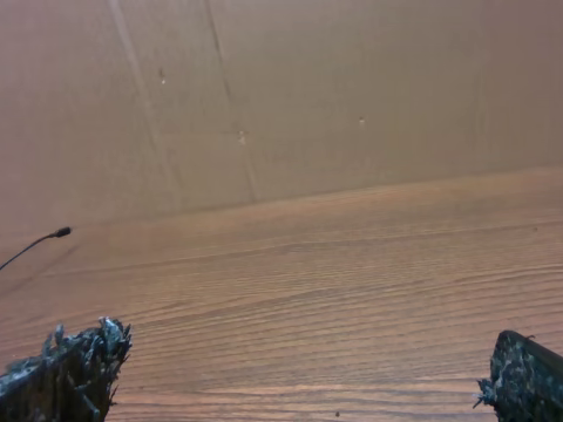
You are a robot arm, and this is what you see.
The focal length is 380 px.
Which one's further back, point (472, 81) or point (313, 266)? Answer: point (472, 81)
Please compare point (402, 253) and point (168, 104) and say which is nearer to the camera. Answer: point (402, 253)
Give the depth of point (515, 163) relative to the camera. Answer: 56.7 centimeters
Can you measure point (81, 81) to point (402, 253)? Answer: 55.5 centimeters
How far does point (81, 81) lie from the point of view of this shot? Answer: 62.1 centimeters
How much distance lies between point (318, 121) and point (515, 163), point to point? Answer: 31.5 centimeters
distance from camera to point (318, 121)? Answer: 58.8 centimeters
